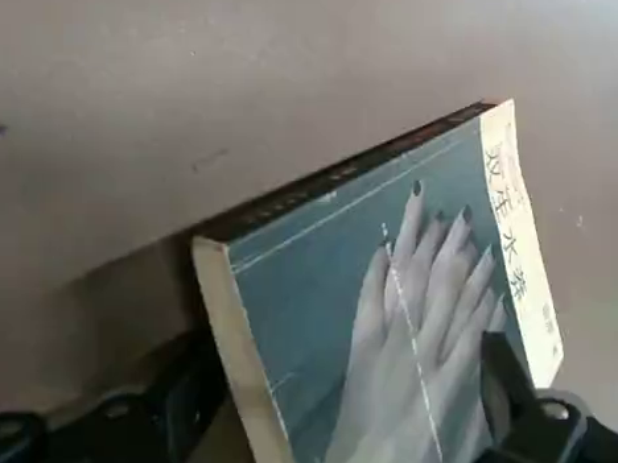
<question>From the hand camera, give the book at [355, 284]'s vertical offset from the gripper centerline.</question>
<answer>Up: 1.7cm</answer>
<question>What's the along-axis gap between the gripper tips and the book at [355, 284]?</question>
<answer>0.7cm</answer>
